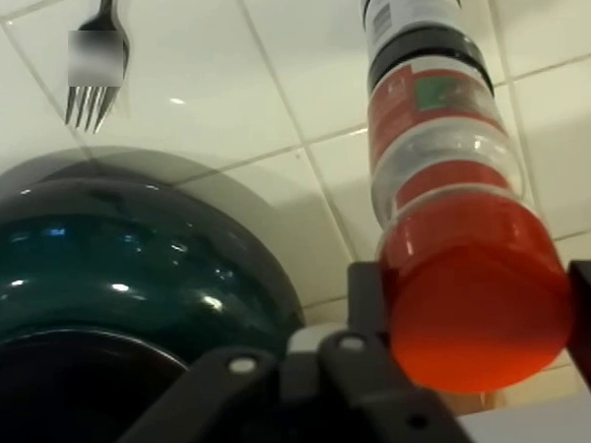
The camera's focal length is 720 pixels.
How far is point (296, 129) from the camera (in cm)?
37.8
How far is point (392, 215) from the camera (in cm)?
18.2
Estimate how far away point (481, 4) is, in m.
0.341
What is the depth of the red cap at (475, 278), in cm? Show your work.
Real size ≈ 4.6 cm
Edges: (465, 190), (489, 390)
Apparent size = √((489 - 465)² + (390 - 190)²) = 201 px
Distance = focal length · real size / apparent size = 720 · 4.6 / 201 = 16.5 cm
